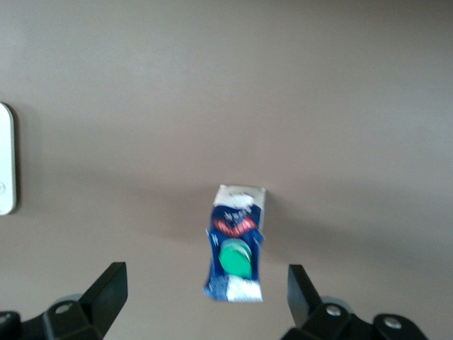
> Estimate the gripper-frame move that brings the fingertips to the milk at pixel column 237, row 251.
Right: 2.0 centimeters, down: 2.8 centimeters, forward: 9.3 centimeters.
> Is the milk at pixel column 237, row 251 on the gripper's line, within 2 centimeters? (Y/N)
N.
